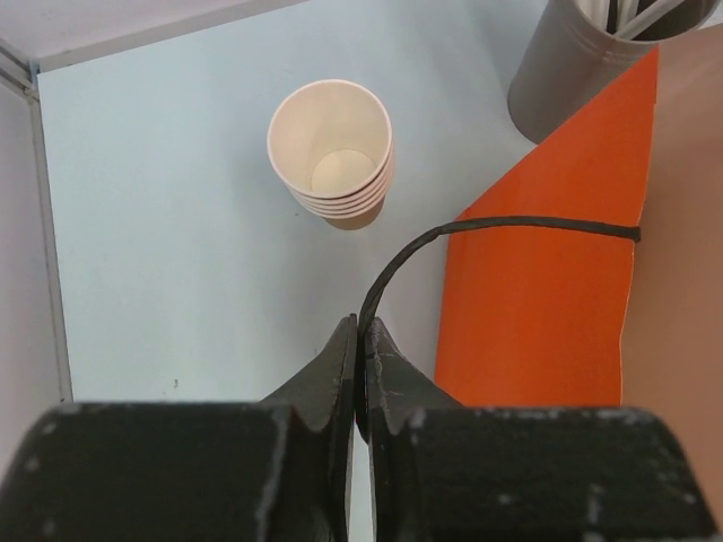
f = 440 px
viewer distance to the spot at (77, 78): 49 cm
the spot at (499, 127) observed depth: 45 cm
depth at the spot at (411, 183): 44 cm
